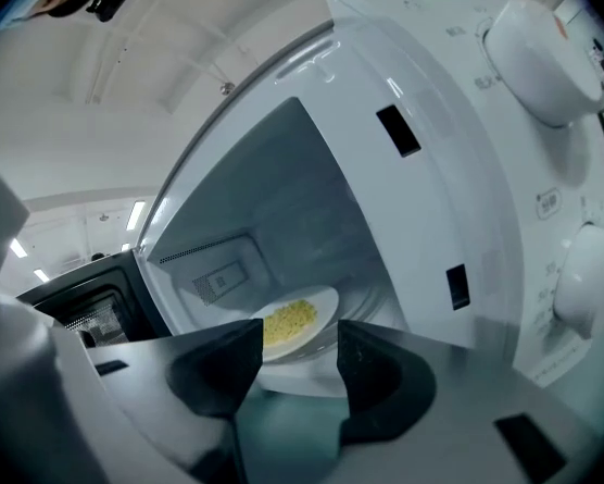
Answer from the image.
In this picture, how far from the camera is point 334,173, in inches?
11.4 inches
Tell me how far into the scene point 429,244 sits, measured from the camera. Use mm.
62 millimeters
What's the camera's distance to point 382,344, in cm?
6.0 centimeters
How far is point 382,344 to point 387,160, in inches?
3.1 inches
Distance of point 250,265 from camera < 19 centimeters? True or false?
false
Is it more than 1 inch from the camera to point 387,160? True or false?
true
